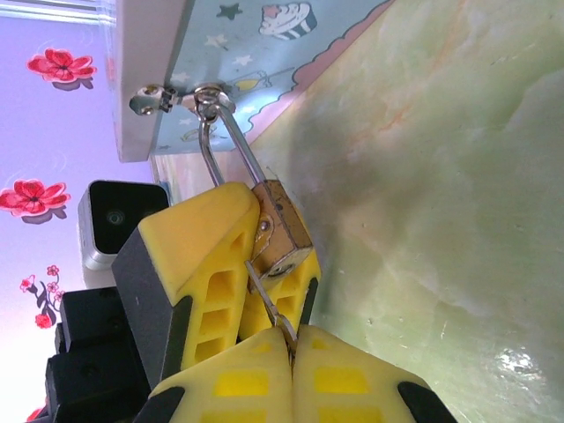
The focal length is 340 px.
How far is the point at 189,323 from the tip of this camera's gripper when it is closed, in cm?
3.1

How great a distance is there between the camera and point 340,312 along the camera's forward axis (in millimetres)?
148

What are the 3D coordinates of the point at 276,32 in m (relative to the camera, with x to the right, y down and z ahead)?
(-0.002, -0.055, 0.104)

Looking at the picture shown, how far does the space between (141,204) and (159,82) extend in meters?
0.09

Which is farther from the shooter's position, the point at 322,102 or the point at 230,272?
the point at 322,102

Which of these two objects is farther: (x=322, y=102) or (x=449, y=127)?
(x=322, y=102)

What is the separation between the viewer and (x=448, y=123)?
0.09 metres

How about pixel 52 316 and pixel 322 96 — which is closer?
pixel 322 96

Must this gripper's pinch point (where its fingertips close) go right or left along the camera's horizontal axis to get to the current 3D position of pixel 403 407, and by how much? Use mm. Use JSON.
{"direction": "right", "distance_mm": 18}

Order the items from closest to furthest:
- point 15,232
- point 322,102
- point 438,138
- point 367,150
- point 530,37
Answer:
1. point 530,37
2. point 438,138
3. point 367,150
4. point 322,102
5. point 15,232

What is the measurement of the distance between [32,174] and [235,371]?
2.504ft

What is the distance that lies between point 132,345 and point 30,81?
0.76 metres

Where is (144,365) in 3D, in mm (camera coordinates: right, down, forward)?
(-45, 49, 109)

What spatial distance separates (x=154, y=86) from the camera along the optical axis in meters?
0.12

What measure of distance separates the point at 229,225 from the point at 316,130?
6.6 cm

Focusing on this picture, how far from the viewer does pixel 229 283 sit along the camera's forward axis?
108 millimetres

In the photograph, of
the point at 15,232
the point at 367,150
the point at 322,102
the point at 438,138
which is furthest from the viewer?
the point at 15,232

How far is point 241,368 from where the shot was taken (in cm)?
7.1

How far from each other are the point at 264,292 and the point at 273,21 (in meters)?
0.08

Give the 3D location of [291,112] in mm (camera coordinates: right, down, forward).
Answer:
(3, -47, 163)

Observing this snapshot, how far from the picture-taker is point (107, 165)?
71.5 centimetres

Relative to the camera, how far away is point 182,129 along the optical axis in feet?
0.53

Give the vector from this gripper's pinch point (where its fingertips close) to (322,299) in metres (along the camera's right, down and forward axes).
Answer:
(0.016, 0.004, 0.068)

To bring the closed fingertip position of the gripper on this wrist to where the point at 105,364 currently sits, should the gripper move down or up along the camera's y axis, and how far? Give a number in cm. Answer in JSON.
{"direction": "down", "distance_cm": 2.0}

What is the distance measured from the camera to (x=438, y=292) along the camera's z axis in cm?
10.0

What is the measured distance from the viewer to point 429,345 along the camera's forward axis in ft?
0.35
